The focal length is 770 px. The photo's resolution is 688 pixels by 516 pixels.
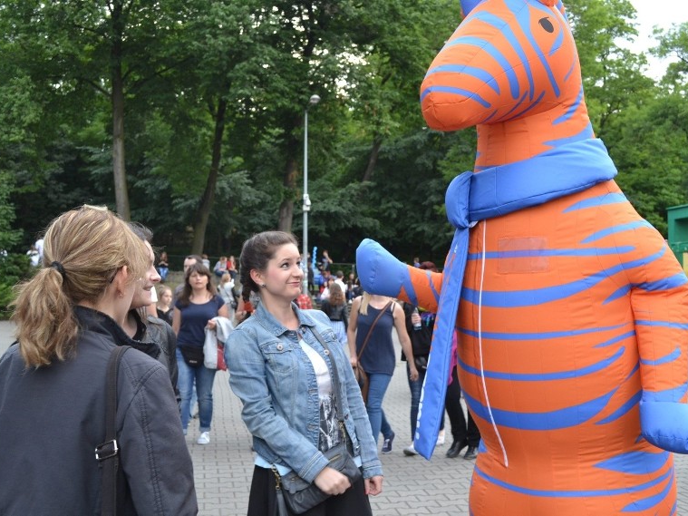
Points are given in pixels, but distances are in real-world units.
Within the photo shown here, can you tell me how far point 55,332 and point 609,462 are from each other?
2.00 m

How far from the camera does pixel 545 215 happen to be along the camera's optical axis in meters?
2.84

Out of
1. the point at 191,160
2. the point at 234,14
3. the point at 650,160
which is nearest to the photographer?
the point at 234,14

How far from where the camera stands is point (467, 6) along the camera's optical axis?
316cm

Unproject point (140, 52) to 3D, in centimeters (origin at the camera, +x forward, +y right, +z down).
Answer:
(2348, -615, -620)

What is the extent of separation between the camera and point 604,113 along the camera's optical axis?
2995cm

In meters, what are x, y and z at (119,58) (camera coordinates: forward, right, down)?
(23.16, -6.68, -5.93)

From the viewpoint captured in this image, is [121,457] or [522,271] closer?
[121,457]

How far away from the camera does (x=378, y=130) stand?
23.1m

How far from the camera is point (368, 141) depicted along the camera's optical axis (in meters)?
35.8

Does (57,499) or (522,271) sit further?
(522,271)

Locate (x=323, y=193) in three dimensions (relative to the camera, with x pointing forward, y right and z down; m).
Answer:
(32.90, -0.88, -2.73)

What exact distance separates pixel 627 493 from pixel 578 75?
5.30 ft

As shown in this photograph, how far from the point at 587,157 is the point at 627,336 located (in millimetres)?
680

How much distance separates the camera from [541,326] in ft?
9.21

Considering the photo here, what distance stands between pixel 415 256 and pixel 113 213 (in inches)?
1372

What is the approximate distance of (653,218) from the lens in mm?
29647

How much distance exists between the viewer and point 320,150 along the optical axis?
25753 millimetres

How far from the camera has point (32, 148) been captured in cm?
2421

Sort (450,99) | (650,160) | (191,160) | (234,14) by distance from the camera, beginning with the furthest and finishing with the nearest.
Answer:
(650,160) → (191,160) → (234,14) → (450,99)

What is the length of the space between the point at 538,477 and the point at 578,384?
0.38 meters

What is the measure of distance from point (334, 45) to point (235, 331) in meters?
21.0

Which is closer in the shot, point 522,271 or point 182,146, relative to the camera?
point 522,271
